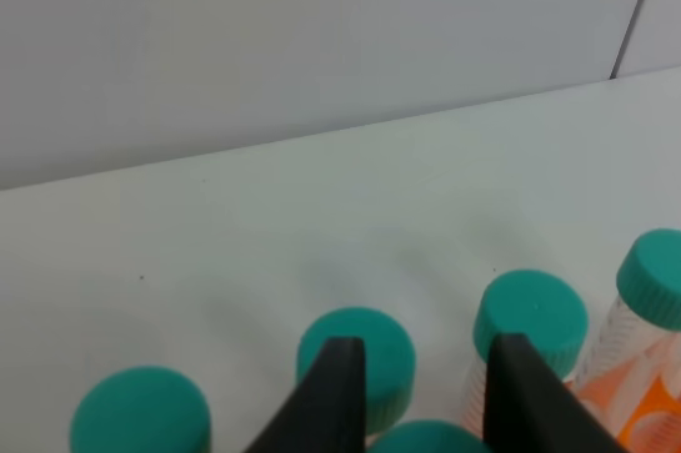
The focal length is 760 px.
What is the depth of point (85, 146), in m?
0.360
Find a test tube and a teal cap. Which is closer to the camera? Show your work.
Test tube: pixel (529, 302), depth ≈ 15.6 cm
Teal cap: pixel (140, 433), depth ≈ 12.0 cm
Comparison: 12.0 < 15.6
Closer to the camera: teal cap
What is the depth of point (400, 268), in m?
0.346
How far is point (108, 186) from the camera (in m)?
0.361
